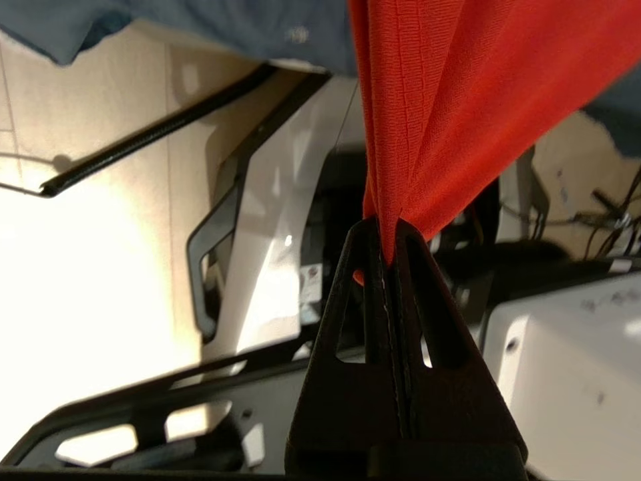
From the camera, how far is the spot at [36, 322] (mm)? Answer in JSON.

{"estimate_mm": 744}

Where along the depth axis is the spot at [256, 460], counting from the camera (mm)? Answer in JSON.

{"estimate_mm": 263}

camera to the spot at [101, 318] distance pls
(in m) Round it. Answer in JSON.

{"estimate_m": 0.78}

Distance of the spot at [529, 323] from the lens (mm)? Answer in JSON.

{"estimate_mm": 300}

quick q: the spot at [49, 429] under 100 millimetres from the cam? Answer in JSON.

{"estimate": false}

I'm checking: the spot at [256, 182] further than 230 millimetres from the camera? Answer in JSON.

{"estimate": true}

